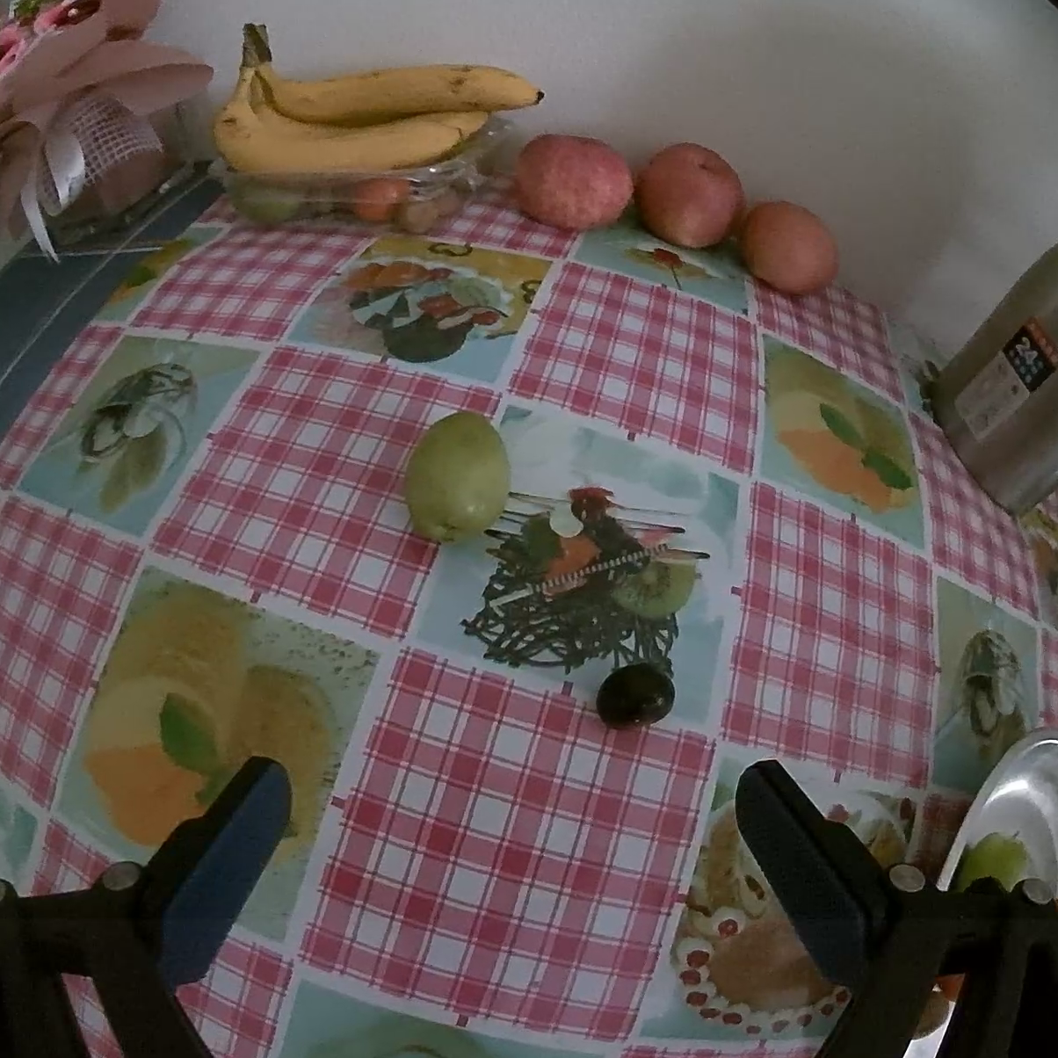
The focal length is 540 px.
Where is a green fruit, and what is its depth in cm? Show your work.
Location: (458, 474)
Opposite edges: (403, 488), (510, 465)
Apparent size = √((510 - 403)² + (488 - 465)²) = 109 px
Real size ≈ 3.9 cm
Depth = focal length × real size / apparent size = 540 × 3.9 / 109 = 19.3 cm
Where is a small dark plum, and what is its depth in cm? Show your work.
Location: (636, 697)
Opposite edges: (595, 700), (675, 690)
Apparent size = √((675 - 595)² + (700 - 690)²) = 81 px
Real size ≈ 2.8 cm
Depth = focal length × real size / apparent size = 540 × 2.8 / 81 = 18.7 cm
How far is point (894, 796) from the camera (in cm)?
18.7
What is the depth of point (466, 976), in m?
0.154
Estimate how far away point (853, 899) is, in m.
0.059
